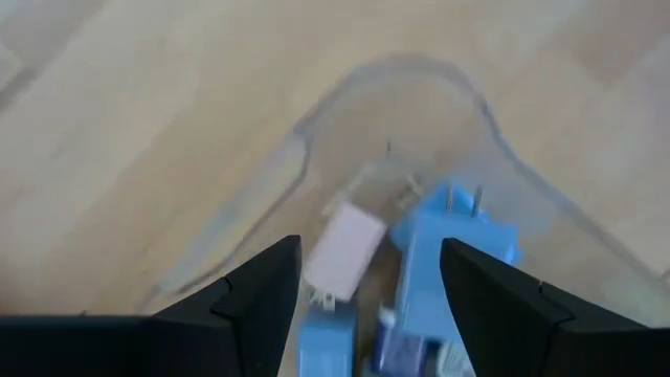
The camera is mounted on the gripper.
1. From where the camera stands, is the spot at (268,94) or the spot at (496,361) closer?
spot at (496,361)
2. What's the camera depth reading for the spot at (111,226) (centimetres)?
22.9
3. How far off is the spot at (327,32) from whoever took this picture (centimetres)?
21.6
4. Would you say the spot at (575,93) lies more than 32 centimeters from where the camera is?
No.
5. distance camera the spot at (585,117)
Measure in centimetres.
20.0
